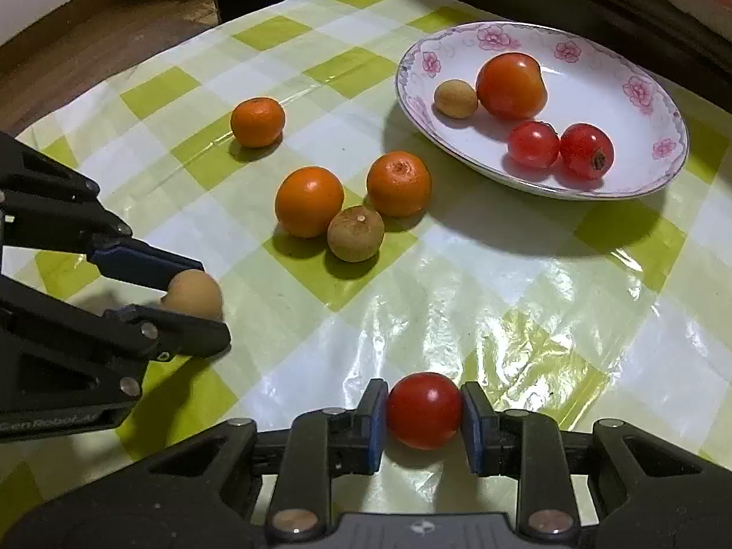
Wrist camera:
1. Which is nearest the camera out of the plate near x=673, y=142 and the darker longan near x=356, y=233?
darker longan
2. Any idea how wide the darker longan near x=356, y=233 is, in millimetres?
25
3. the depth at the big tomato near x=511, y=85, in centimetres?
22.3
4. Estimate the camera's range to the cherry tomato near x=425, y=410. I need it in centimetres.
12.6
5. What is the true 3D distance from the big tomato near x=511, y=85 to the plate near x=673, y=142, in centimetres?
10.3
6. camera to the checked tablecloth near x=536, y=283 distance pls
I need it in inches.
7.8
